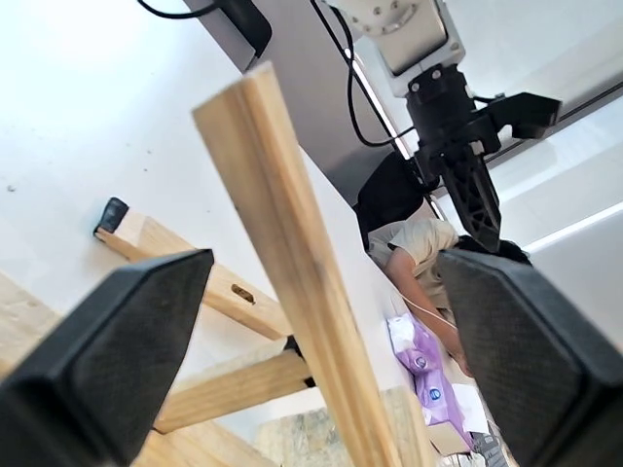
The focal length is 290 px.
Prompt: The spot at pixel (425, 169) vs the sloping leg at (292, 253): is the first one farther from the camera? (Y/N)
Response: Y.

